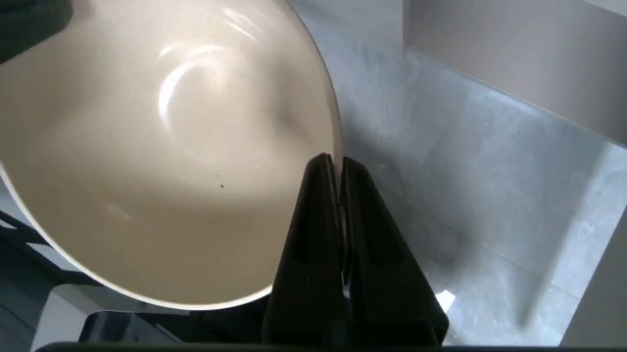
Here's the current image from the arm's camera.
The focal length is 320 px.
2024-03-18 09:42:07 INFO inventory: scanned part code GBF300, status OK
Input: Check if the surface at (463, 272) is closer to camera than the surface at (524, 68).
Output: no
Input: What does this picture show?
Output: A close-up view of a black gripper holding the rim of a cream-coloured bowl above a grey floor.
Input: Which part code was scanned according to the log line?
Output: The scanned part code was GBF300.
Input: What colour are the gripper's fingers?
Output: Black.
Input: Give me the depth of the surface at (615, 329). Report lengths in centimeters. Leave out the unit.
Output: 41.5
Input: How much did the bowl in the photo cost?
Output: Can't tell from the photo.
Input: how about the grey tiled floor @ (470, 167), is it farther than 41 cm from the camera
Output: yes
